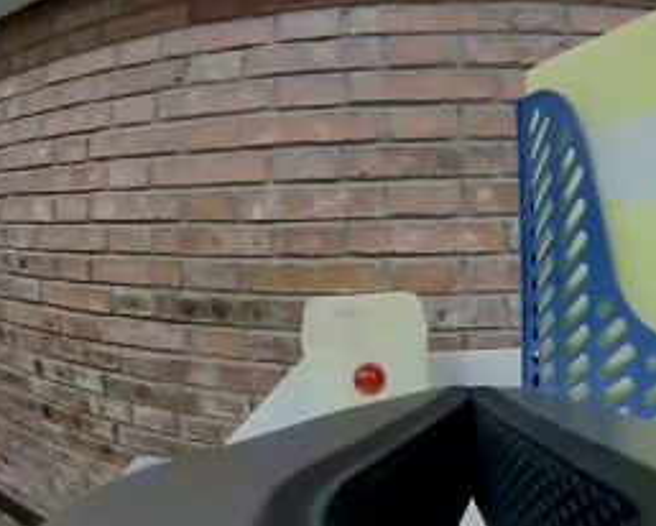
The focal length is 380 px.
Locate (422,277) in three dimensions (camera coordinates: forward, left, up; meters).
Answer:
(0.573, -0.139, -0.023)

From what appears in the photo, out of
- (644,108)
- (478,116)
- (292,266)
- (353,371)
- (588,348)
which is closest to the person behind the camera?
(644,108)

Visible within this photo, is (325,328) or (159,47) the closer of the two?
(325,328)

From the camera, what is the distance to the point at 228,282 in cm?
68.4

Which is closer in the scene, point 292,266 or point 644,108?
point 644,108

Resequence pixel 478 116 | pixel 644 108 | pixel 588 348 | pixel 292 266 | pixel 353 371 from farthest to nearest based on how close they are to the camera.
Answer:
pixel 292 266 > pixel 478 116 > pixel 353 371 > pixel 588 348 > pixel 644 108

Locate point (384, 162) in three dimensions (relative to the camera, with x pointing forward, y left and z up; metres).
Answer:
(0.565, -0.079, 0.150)

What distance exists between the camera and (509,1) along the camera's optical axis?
458 millimetres

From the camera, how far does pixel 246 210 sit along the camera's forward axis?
0.652 metres

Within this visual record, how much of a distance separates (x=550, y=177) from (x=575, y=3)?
1.360 ft

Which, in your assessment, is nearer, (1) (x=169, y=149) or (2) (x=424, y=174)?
(2) (x=424, y=174)

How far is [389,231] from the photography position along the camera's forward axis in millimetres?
579

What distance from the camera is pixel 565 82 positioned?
238 millimetres

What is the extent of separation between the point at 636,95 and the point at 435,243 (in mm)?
398

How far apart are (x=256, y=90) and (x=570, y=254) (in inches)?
21.72

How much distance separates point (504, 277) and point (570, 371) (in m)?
0.304

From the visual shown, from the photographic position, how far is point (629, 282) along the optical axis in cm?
19.3

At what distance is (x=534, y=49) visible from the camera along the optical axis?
459mm

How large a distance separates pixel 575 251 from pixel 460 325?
0.344 meters

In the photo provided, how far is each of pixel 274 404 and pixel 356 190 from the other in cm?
31.8

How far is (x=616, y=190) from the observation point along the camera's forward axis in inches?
7.76

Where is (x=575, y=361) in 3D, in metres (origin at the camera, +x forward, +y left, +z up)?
(0.241, -0.173, -0.079)

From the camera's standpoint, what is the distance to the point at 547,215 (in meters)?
0.271
